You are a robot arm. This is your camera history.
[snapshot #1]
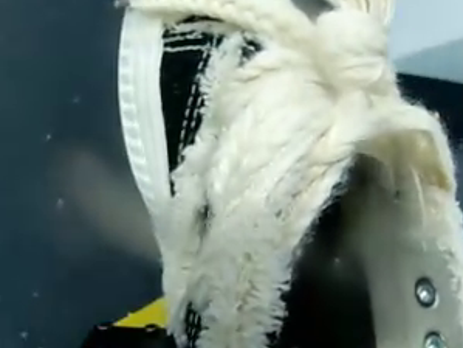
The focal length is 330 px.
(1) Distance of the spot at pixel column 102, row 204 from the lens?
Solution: 21 centimeters
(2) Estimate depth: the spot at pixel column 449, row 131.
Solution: 34 centimeters
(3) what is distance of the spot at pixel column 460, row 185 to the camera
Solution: 35 centimeters
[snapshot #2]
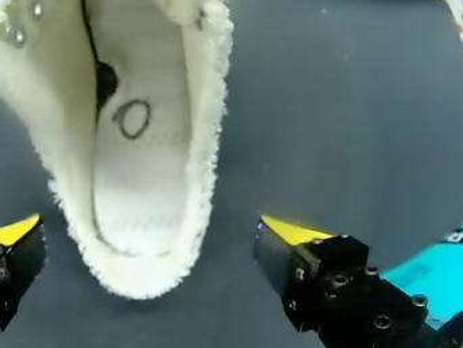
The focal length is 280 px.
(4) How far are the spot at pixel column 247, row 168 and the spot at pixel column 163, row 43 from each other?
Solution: 10 centimeters
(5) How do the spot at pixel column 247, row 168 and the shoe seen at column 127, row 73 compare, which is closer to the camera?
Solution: the shoe seen at column 127, row 73
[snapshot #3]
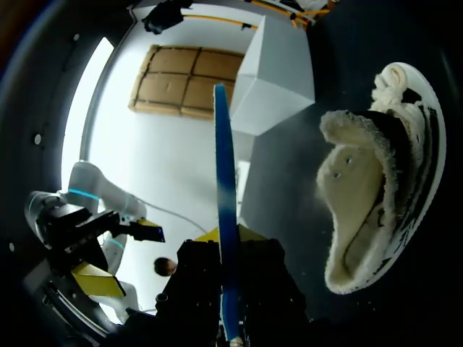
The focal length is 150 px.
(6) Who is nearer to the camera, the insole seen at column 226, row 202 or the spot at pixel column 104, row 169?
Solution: the insole seen at column 226, row 202
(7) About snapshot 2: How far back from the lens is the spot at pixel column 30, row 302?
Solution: 15 centimeters
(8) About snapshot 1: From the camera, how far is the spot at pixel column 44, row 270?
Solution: 19 centimeters
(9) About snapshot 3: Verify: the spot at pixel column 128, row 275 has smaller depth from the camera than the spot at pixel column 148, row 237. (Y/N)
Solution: N
